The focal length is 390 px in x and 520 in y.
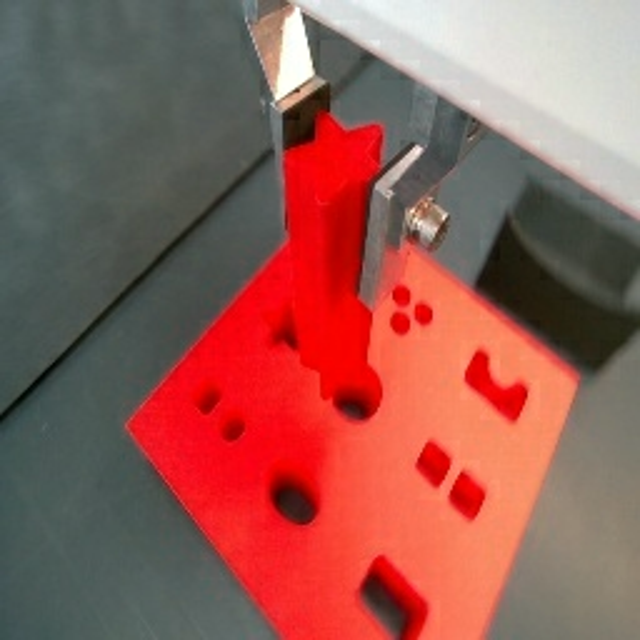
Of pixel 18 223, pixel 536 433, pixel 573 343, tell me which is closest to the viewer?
pixel 536 433

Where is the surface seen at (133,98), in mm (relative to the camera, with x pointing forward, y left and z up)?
(355, 163, 154)

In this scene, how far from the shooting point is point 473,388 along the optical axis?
29.8 centimetres

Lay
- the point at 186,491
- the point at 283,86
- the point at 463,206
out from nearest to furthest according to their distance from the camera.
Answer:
the point at 283,86
the point at 186,491
the point at 463,206

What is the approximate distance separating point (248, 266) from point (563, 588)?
31.8 centimetres

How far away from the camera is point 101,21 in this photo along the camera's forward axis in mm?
336

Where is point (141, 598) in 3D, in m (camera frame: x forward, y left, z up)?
(0.263, 0.116, -0.140)

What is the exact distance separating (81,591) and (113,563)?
0.022 meters

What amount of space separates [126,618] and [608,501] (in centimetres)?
35.5

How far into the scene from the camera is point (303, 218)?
5.09 inches

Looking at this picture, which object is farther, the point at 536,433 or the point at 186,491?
the point at 536,433

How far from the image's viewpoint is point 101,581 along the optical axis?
0.266 meters

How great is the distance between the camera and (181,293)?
0.367m

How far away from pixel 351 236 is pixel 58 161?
12.14 inches

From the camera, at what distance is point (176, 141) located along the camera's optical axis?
14.95 inches

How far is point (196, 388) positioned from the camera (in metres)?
0.275

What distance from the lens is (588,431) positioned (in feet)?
1.048

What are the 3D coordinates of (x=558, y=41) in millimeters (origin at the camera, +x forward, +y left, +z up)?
(61, -39, 33)

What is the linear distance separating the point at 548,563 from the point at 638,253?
236mm

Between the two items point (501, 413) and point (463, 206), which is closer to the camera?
point (501, 413)

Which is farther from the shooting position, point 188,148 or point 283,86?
point 188,148

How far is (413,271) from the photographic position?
32.0 centimetres

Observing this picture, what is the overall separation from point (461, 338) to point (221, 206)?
261mm
